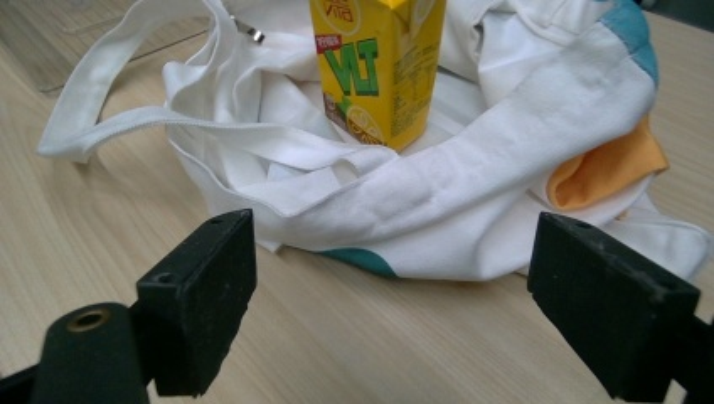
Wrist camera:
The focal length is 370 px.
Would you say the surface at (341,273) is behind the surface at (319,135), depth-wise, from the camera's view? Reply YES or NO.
NO
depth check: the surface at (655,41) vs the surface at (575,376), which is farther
the surface at (655,41)
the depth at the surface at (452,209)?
173 mm
